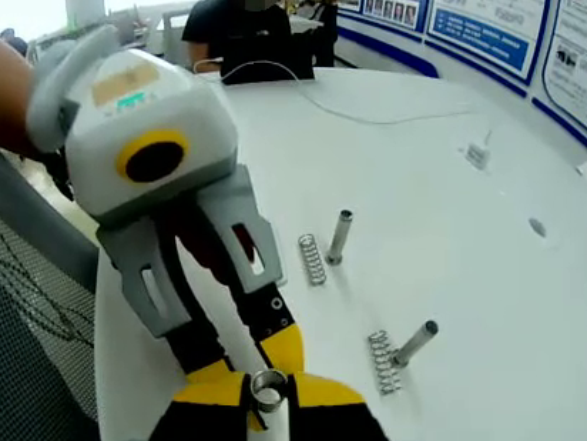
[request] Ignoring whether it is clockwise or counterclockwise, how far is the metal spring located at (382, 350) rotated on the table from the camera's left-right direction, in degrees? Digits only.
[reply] 81
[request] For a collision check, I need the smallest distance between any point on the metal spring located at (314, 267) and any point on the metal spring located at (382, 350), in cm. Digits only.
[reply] 7
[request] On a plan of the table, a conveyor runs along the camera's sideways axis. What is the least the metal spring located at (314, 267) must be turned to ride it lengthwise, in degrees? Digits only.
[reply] 76
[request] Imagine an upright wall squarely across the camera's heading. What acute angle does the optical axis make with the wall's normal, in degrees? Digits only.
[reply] 44
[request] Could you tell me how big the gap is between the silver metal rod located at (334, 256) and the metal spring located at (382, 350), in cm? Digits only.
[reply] 8
